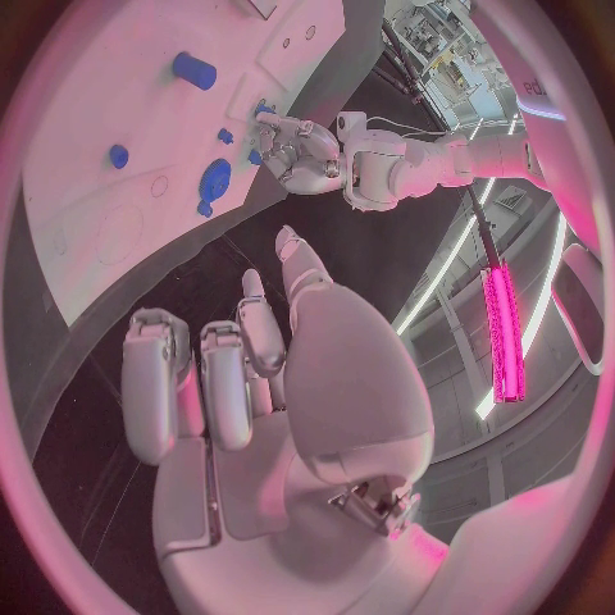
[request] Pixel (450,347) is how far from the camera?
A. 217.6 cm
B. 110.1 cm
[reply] A. 217.6 cm
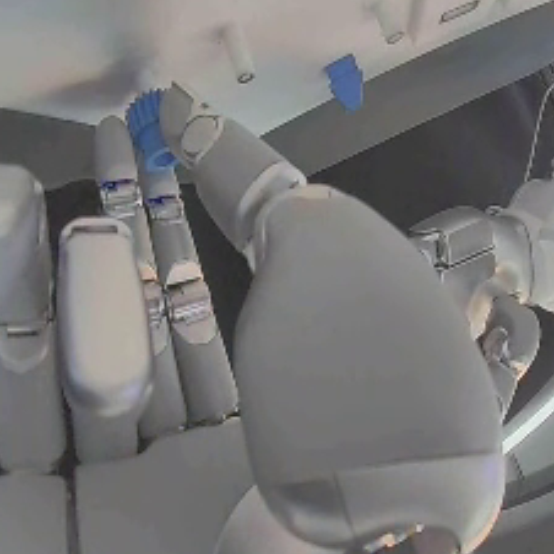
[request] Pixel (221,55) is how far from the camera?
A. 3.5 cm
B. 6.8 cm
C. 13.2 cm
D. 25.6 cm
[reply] C. 13.2 cm
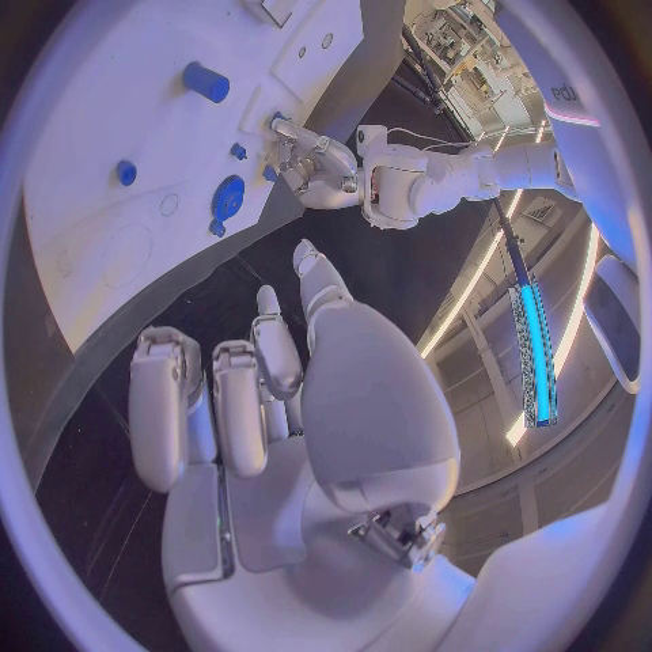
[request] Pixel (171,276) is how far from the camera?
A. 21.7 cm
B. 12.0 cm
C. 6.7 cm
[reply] A. 21.7 cm
